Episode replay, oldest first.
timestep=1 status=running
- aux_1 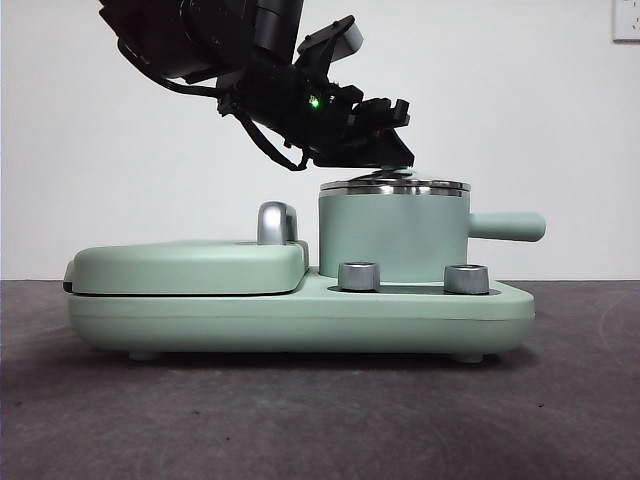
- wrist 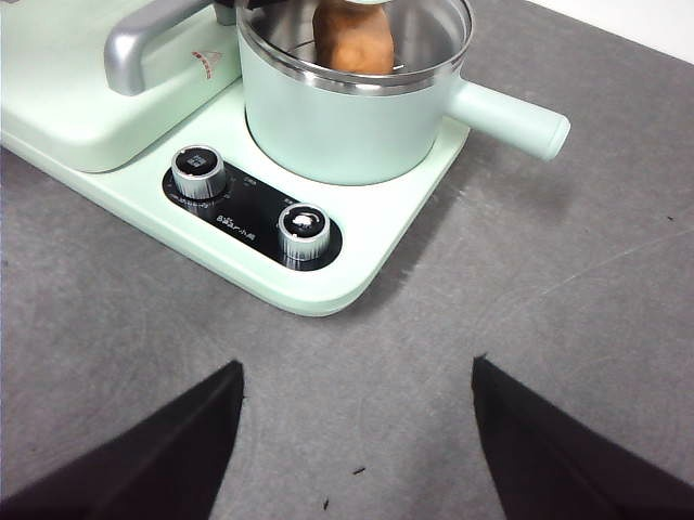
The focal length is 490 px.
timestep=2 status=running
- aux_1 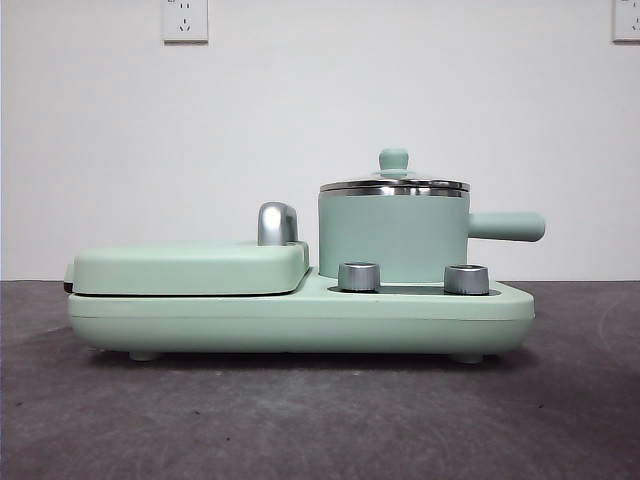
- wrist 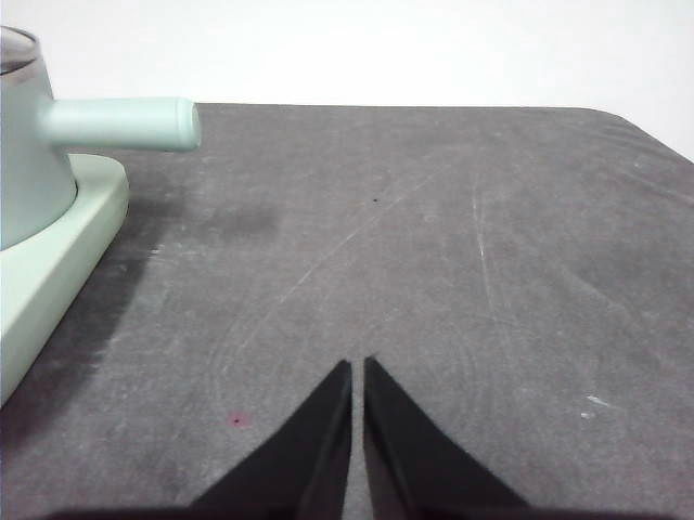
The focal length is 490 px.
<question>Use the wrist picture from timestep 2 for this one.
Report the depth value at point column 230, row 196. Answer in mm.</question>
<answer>Approx. 452 mm.</answer>
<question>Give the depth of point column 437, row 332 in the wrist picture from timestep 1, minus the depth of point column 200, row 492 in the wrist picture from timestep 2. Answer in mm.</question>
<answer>145 mm.</answer>
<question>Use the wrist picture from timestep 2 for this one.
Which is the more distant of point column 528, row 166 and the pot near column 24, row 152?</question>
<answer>Point column 528, row 166.</answer>
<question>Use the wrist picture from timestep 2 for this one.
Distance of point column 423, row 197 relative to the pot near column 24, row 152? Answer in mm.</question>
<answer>Approx. 317 mm.</answer>
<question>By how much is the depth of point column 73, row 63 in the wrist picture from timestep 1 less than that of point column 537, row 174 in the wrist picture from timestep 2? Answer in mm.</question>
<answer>174 mm.</answer>
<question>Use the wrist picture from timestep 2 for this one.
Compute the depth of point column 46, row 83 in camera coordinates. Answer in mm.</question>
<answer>Approx. 280 mm.</answer>
